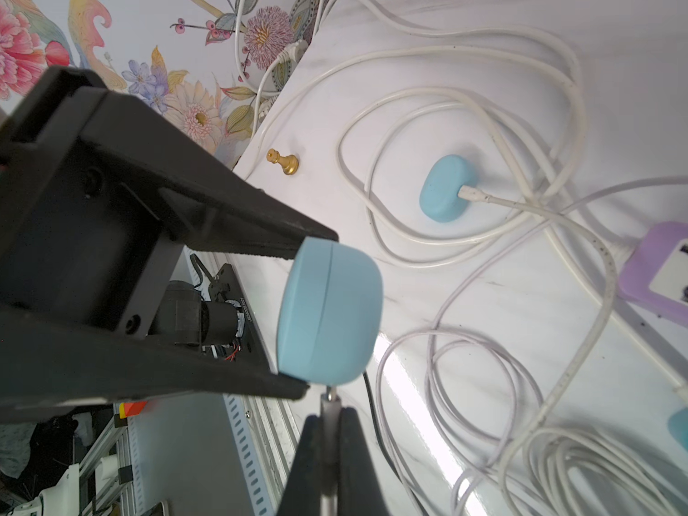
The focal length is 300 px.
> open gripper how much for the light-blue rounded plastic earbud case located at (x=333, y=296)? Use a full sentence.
Edge to edge, the light-blue rounded plastic earbud case located at (x=333, y=296) spans 2.5 centimetres.
